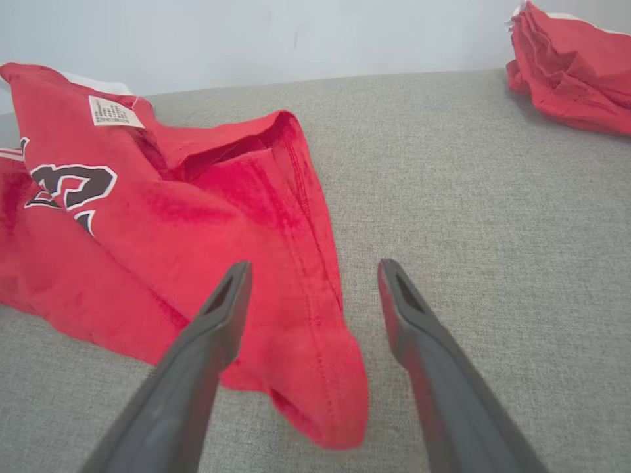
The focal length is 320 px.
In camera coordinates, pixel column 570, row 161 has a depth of 21.6 centimeters.
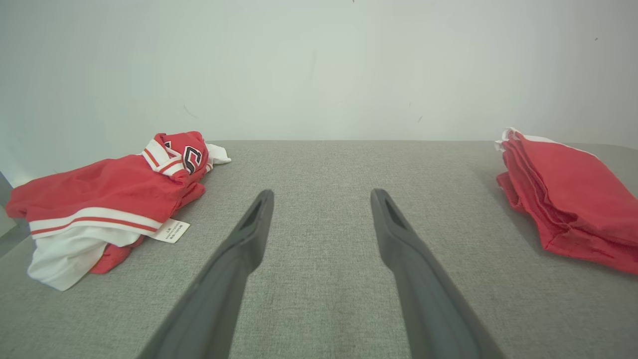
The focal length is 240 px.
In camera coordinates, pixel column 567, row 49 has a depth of 52.1 centimeters.
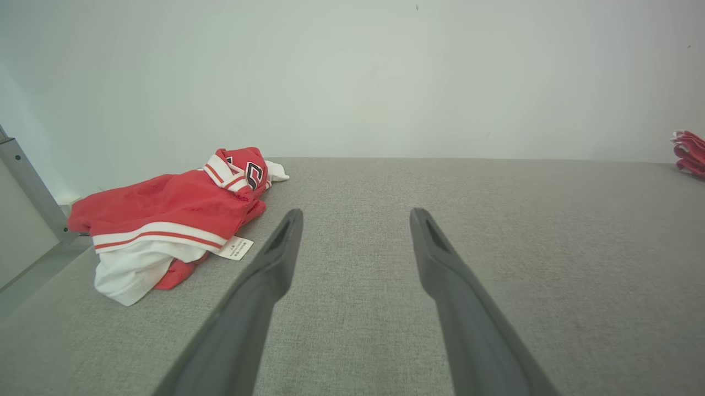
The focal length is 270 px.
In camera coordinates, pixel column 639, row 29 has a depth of 48.6 centimeters.
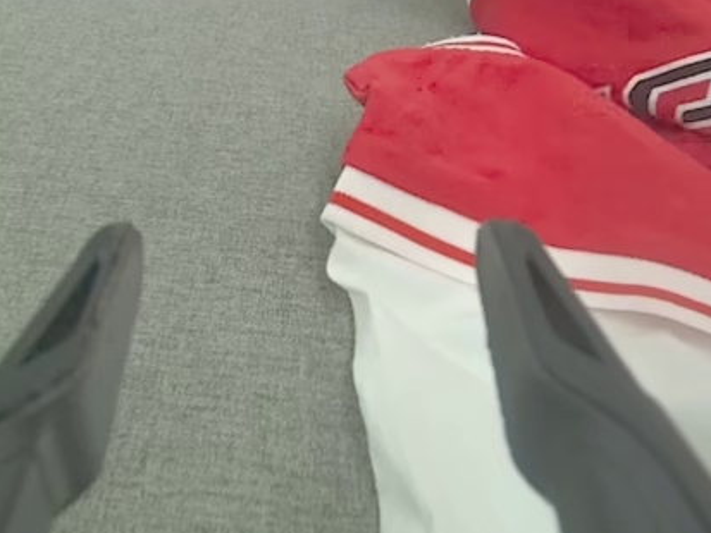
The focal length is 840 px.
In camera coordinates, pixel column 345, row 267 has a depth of 21.4 centimeters.
